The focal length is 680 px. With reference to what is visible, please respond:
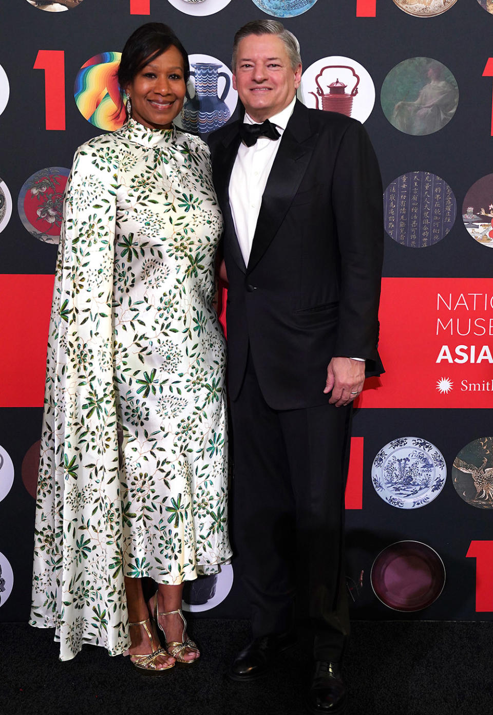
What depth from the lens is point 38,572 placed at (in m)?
2.01

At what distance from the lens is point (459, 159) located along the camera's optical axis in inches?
82.8

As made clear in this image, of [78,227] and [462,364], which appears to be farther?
[462,364]

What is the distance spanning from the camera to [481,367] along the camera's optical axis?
2.20 metres

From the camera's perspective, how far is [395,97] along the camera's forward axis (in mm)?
2072

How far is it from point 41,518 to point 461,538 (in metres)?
1.35

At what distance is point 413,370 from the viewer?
2199 mm

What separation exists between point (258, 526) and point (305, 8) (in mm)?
1541

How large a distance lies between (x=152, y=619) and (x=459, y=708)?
93 cm

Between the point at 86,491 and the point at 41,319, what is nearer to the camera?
the point at 86,491

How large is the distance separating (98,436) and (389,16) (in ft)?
4.89

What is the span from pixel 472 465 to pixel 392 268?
0.70 m

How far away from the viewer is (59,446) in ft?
6.22

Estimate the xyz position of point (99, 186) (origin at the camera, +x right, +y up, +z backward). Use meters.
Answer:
(-0.38, 0.44, -1.75)

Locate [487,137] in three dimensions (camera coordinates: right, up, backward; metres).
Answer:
(0.74, 0.67, -2.10)

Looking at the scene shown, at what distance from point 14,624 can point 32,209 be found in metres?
1.36

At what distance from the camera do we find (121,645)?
1.87 meters

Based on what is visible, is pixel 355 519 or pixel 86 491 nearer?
pixel 86 491

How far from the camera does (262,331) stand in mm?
1841

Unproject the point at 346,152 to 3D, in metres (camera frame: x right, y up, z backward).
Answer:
(0.26, 0.52, -1.75)

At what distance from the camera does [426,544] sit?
2271 millimetres
